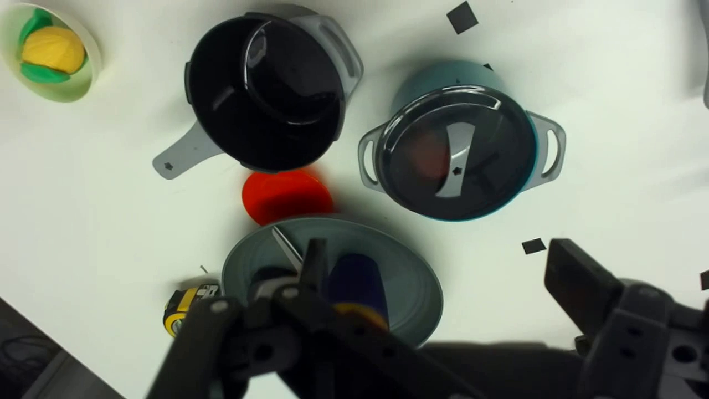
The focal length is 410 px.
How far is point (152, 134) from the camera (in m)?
0.42
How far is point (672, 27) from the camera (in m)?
0.31
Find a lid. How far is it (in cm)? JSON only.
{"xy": [456, 155], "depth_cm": 28.6}
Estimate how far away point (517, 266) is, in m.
0.46
